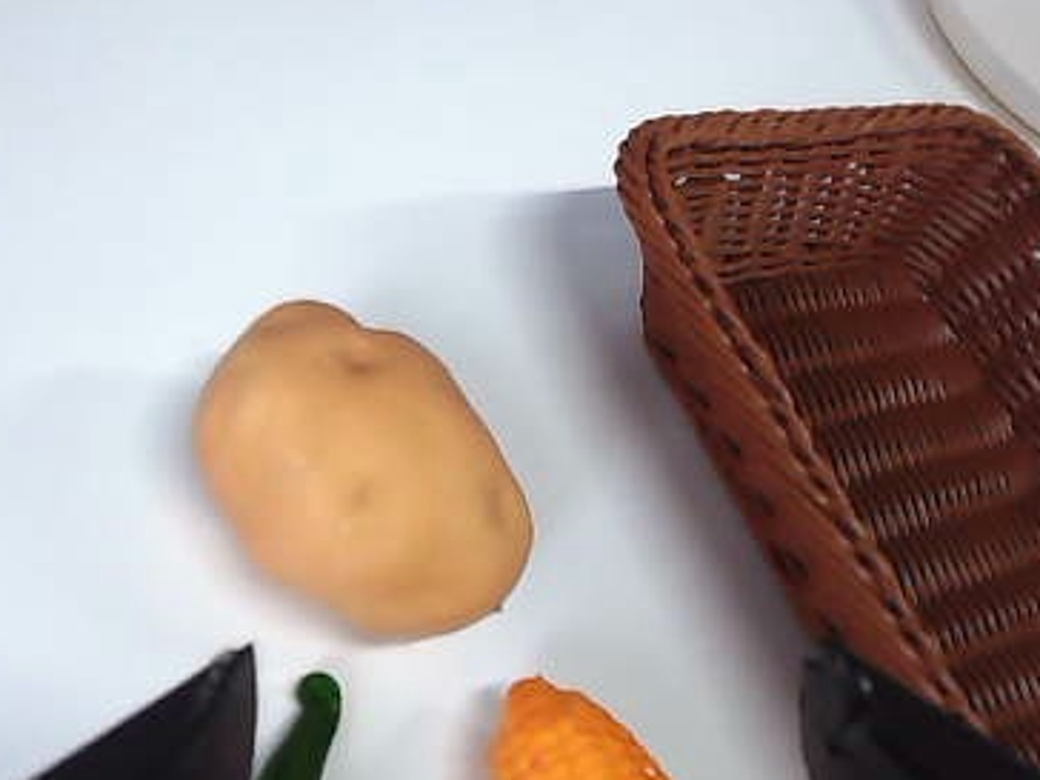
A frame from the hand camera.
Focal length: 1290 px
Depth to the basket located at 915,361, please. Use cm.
45.6
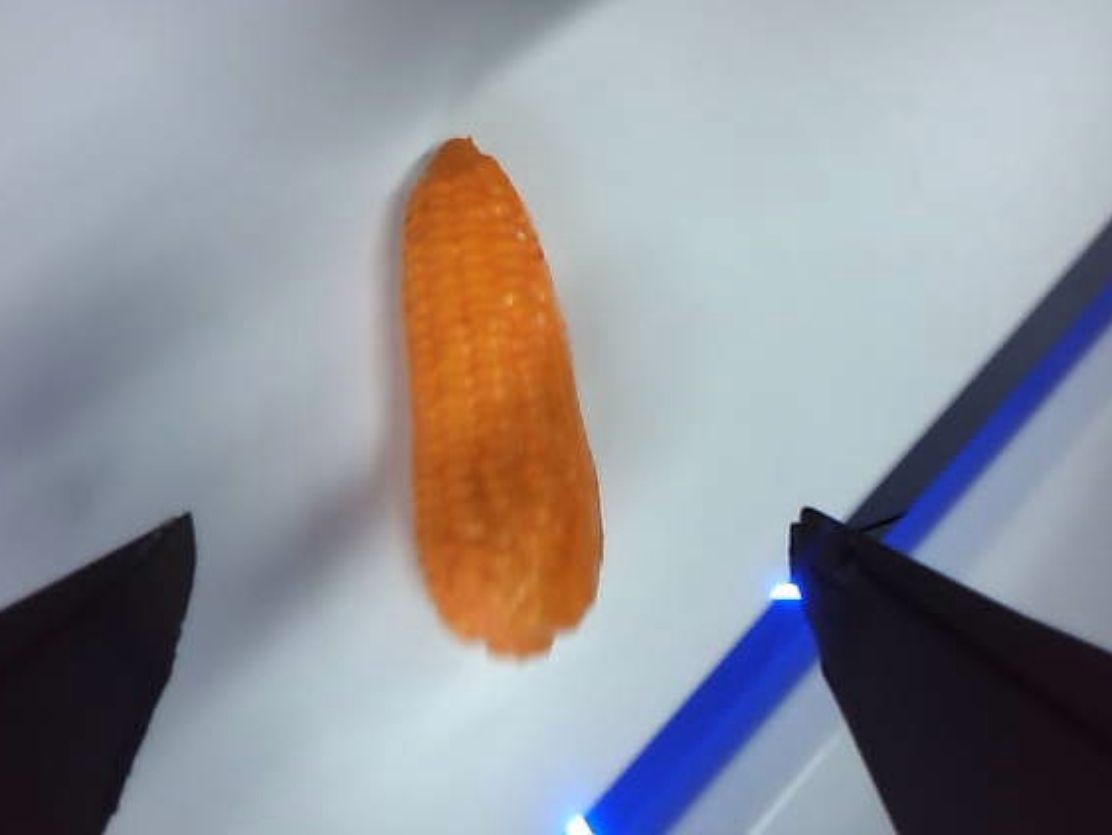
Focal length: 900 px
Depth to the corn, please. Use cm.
21.1
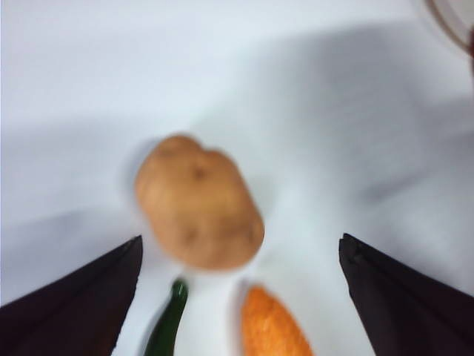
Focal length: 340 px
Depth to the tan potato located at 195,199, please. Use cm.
19.2
